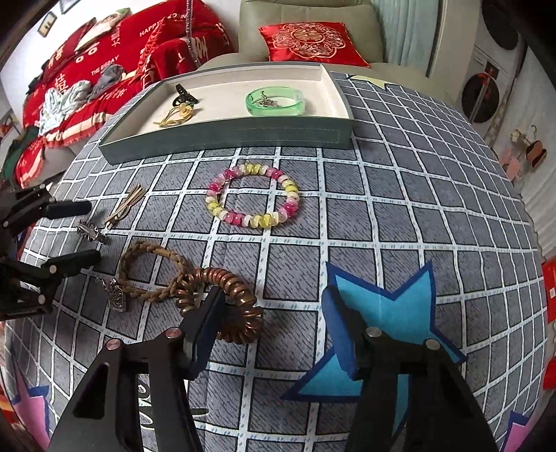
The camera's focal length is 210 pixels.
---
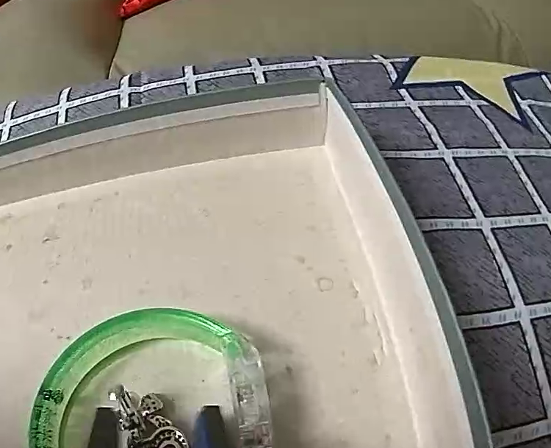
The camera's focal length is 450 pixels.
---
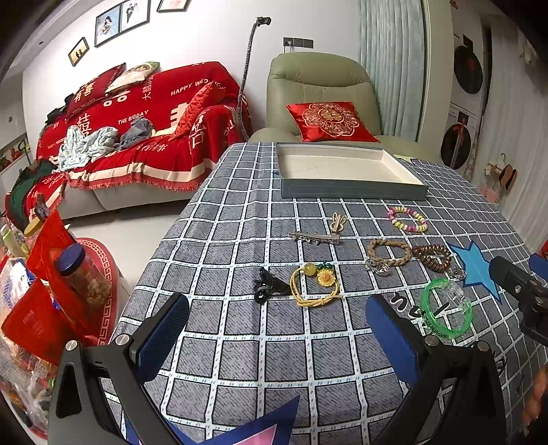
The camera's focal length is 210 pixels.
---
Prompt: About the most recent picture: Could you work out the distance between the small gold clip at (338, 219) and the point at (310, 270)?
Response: 109mm.

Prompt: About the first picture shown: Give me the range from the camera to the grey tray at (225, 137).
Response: 187mm.

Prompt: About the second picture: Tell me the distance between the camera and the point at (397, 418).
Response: 127mm.

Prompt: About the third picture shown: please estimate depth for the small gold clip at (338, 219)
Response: 291mm.

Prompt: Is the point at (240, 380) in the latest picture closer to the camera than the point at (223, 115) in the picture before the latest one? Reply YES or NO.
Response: YES.

